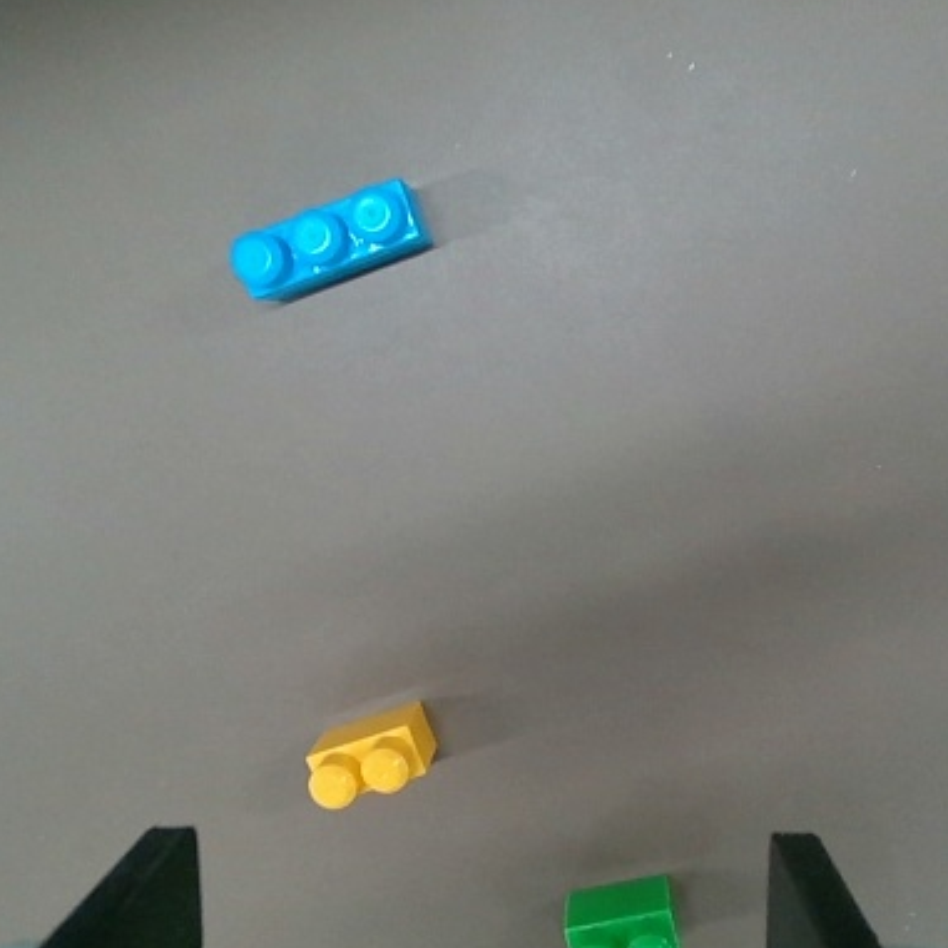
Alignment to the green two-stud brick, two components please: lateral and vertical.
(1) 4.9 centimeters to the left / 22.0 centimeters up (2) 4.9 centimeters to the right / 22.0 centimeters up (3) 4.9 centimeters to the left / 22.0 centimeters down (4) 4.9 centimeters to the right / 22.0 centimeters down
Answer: (4)
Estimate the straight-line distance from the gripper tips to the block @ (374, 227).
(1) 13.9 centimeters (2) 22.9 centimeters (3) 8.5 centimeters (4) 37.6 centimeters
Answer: (4)
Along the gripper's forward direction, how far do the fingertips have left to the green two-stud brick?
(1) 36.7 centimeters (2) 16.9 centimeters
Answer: (1)
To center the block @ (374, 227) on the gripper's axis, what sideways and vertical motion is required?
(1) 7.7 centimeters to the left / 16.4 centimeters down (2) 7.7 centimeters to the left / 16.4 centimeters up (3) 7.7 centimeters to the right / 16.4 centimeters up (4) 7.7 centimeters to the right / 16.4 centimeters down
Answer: (2)
